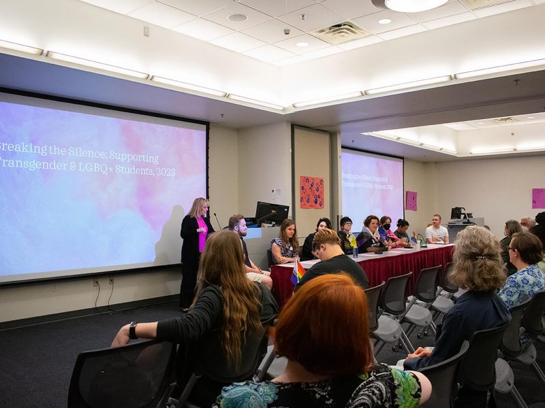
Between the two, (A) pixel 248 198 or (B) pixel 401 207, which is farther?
(B) pixel 401 207

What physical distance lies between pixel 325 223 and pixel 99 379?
5123mm

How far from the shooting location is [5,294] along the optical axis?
17.1 feet

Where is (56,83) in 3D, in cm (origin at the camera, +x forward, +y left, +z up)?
(505, 249, 139)

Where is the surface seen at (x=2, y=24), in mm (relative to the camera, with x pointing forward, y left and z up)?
(4198, 2586, 1725)

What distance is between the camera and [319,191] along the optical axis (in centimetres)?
785

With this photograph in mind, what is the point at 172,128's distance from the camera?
672 cm

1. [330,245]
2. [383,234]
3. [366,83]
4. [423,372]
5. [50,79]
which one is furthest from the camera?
[383,234]

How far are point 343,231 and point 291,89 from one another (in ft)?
7.81

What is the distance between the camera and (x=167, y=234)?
6693 millimetres

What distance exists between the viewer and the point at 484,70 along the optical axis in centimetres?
508

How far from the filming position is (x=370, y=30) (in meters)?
5.47

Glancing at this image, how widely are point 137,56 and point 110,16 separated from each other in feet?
1.63

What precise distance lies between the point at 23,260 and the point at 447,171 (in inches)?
451

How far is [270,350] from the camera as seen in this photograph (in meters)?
2.93

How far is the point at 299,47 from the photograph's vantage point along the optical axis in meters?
6.04

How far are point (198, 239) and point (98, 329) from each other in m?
1.77

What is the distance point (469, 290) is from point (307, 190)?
215 inches

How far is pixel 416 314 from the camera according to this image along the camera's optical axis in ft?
13.0

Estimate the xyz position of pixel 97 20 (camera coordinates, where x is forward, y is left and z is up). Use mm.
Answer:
(4816, 1934, 2024)

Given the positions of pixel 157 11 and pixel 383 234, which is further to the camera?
pixel 383 234

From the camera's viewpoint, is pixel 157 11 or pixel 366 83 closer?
pixel 157 11

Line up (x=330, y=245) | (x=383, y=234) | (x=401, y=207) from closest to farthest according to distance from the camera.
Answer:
(x=330, y=245) → (x=383, y=234) → (x=401, y=207)
